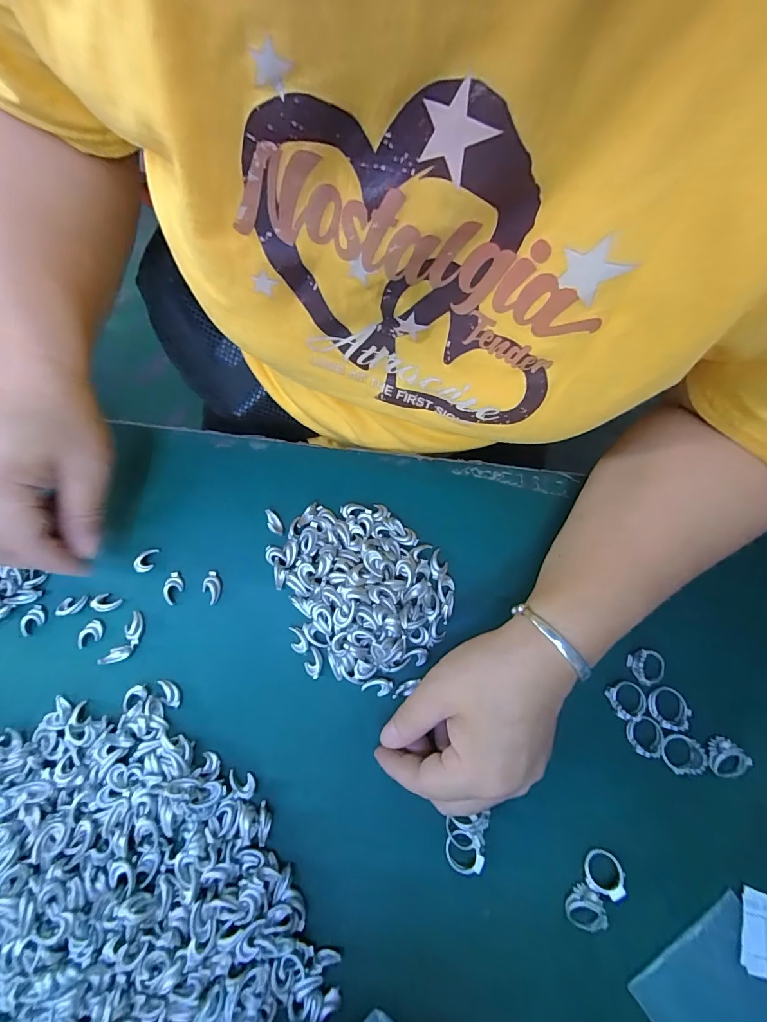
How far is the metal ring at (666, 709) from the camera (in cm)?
25.3
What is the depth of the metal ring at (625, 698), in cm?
25.6
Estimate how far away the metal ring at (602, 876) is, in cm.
23.6
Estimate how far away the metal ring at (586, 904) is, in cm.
23.3
